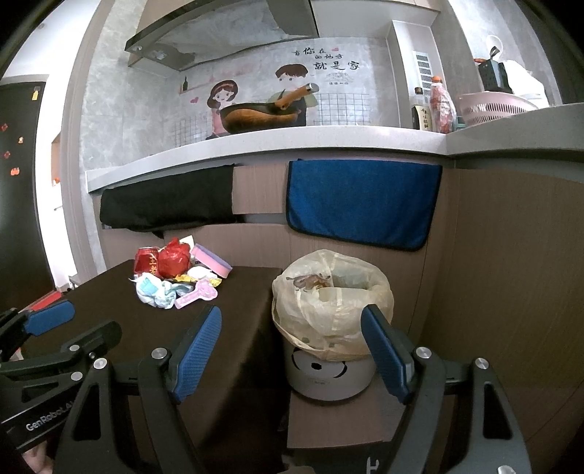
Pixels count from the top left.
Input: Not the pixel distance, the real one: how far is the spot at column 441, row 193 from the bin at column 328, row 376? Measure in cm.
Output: 49.4 cm
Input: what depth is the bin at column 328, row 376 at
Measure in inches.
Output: 15.6 in
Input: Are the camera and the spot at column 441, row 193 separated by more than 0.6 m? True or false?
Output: false
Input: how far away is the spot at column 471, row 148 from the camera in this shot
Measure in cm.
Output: 30.1 cm
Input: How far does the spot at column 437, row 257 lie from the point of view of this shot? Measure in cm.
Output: 50.5 cm
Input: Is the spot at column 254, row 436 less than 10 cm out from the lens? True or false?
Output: false
